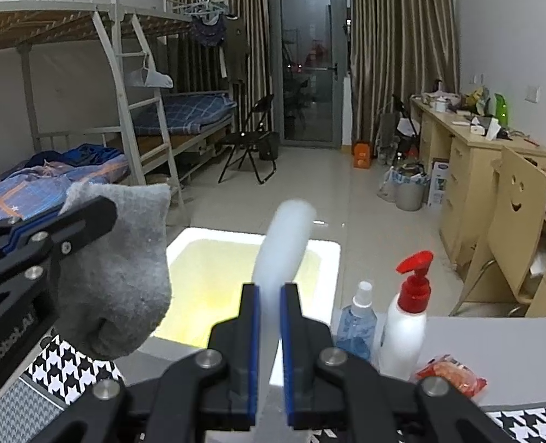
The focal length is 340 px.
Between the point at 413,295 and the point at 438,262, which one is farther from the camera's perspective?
the point at 438,262

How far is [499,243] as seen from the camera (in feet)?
3.43

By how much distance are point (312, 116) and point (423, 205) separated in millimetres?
1859

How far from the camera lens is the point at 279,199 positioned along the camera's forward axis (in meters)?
2.63

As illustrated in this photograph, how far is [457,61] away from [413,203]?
1.88m

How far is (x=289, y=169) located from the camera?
3.27 metres

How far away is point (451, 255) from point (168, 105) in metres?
3.06

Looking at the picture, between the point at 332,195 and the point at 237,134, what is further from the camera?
the point at 237,134

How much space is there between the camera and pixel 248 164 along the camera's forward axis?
3407 mm

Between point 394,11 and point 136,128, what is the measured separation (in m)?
2.93

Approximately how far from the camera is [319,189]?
2.79 meters

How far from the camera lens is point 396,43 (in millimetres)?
3004

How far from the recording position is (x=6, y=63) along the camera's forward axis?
5.254 feet

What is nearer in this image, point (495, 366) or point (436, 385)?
point (436, 385)

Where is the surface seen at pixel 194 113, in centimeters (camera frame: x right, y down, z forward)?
(-77.0, -106.4, 311.3)

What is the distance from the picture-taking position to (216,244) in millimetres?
354

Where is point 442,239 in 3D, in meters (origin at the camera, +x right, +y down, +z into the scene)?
(1.099, 0.128, 1.963)

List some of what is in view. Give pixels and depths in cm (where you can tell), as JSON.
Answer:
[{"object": "sock", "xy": [121, 272], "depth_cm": 16.1}, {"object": "blue spray bottle", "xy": [357, 326], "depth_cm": 34.5}, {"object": "white foam box", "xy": [323, 255], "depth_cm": 32.4}, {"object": "white foam strip", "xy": [282, 255], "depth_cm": 13.3}, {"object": "red snack packet", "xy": [450, 374]}]
